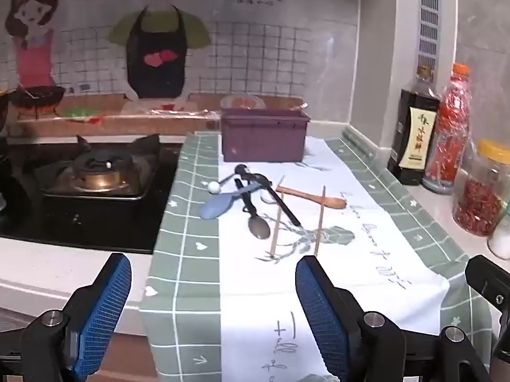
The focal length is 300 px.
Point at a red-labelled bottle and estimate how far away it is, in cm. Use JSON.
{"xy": [451, 135], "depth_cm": 48.6}
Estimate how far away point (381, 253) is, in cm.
38.2
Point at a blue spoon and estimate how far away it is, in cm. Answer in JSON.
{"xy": [217, 205], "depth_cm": 47.2}
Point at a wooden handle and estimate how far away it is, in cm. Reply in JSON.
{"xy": [336, 203], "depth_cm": 50.2}
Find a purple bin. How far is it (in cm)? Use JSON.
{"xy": [252, 135], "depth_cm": 63.7}
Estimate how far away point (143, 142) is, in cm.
63.7
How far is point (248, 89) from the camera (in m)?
0.779
